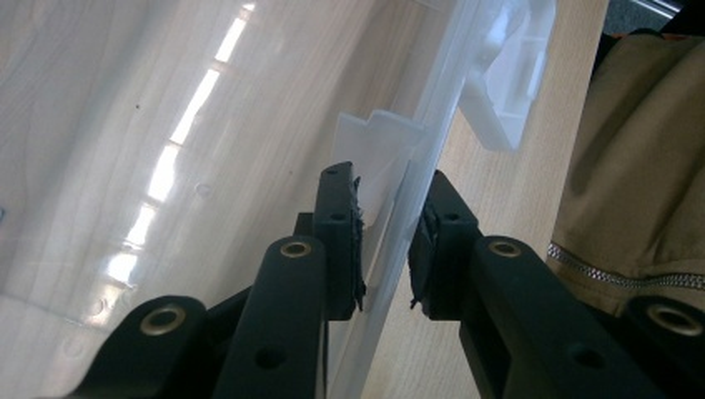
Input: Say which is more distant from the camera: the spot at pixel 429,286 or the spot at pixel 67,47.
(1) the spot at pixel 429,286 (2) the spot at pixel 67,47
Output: 2
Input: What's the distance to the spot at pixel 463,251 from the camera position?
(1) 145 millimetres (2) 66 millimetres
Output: 2
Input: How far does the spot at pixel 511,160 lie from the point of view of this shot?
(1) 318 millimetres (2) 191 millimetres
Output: 2
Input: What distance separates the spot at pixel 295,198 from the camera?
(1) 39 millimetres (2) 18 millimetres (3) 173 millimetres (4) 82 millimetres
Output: 3
